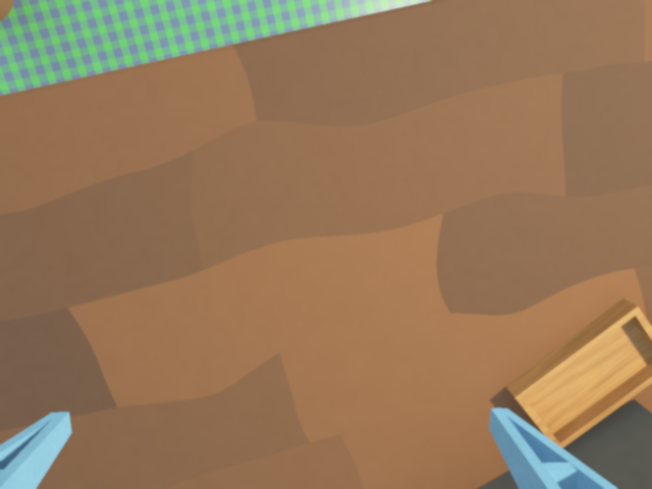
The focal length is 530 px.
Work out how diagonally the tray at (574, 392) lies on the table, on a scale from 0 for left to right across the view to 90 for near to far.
39 deg.
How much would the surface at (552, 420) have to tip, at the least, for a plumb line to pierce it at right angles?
0 deg.
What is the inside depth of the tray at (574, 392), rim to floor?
0.8 centimeters.
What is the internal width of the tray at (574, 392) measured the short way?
3.6 centimeters.
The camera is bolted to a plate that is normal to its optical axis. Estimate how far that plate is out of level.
16 deg.
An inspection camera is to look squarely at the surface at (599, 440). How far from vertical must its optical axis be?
90 deg.
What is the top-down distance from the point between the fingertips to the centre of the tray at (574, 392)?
17.8 centimeters.
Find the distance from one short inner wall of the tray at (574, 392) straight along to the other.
6.9 centimeters.
